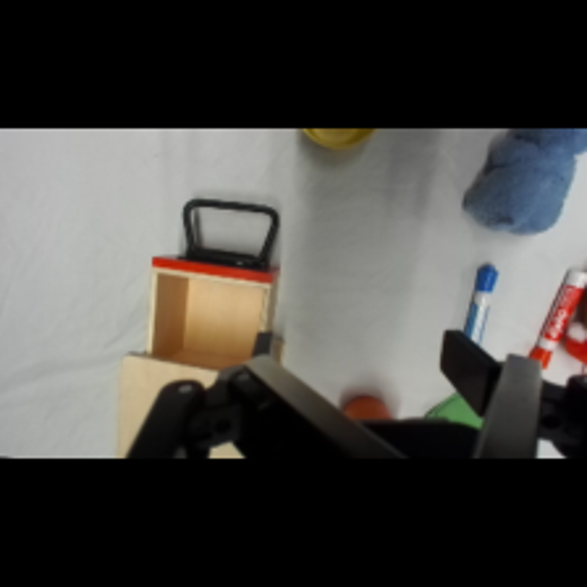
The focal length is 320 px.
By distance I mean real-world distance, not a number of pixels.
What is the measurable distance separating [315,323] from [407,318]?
11.5 centimetres

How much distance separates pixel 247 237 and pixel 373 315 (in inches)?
7.24

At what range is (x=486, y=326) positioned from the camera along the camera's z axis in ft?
1.30

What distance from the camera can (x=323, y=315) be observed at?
15.87 inches

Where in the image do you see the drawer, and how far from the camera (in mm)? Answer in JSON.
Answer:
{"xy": [210, 313], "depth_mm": 404}

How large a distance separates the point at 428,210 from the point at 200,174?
266 millimetres

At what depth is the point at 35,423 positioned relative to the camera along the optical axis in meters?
0.47

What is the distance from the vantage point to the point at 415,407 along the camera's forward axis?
0.43 metres

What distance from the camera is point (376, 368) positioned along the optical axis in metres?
0.42

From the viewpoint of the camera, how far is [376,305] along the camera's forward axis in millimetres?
396

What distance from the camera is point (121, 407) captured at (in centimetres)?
33.1

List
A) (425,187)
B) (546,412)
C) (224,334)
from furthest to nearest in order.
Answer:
(224,334)
(425,187)
(546,412)

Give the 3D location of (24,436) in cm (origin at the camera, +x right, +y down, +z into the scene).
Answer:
(-40.4, 20.9, 47.4)

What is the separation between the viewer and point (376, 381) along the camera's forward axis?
42.2 centimetres

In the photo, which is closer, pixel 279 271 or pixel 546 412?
pixel 546 412

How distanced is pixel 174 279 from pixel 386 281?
0.25 metres

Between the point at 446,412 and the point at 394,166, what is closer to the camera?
the point at 394,166

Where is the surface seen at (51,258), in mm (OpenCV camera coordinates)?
(-309, -50, 401)
